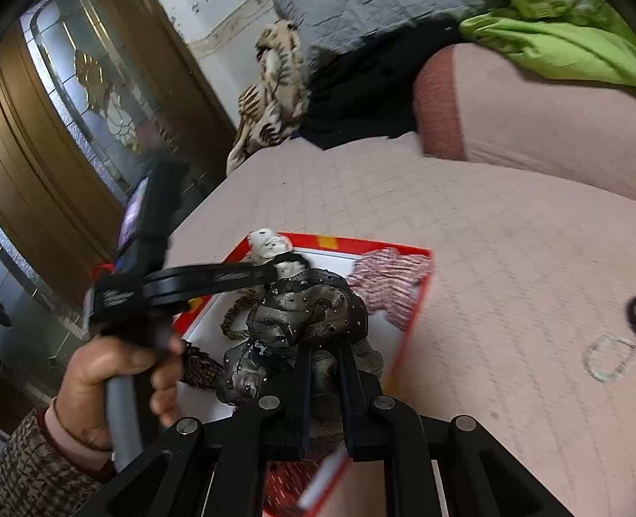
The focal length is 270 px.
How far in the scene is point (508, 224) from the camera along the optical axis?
0.256m

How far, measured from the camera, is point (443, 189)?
0.344 meters

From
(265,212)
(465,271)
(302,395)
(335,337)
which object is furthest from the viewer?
(265,212)

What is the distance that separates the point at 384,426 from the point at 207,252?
18.20 inches

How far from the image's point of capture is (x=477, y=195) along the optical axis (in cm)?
31.0

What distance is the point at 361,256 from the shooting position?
0.964 feet

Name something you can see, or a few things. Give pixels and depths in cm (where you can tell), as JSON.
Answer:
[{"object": "brown beaded bracelet", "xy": [232, 317]}, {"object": "wooden door", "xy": [44, 133]}, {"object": "pink quilted bed", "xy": [499, 264], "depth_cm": 22.6}, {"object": "clear bead bracelet", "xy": [610, 359]}, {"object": "dark grey sheer scrunchie", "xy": [308, 311], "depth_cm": 12.1}]

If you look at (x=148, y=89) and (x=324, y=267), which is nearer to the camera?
(x=324, y=267)

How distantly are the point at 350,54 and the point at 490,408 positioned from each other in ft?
2.198

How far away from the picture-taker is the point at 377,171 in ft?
1.426

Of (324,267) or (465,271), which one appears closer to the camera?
(465,271)

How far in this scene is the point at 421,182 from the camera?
0.375 metres

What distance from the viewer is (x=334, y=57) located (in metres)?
0.508

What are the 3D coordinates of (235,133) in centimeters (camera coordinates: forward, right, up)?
(105.8, -36.5, 56.1)

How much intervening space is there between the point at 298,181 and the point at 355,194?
14.6 centimetres

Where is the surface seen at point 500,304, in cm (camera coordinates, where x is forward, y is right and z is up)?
(19.8, 16.5, -3.9)

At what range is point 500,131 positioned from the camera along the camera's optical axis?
325 mm

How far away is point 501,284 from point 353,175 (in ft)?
1.021
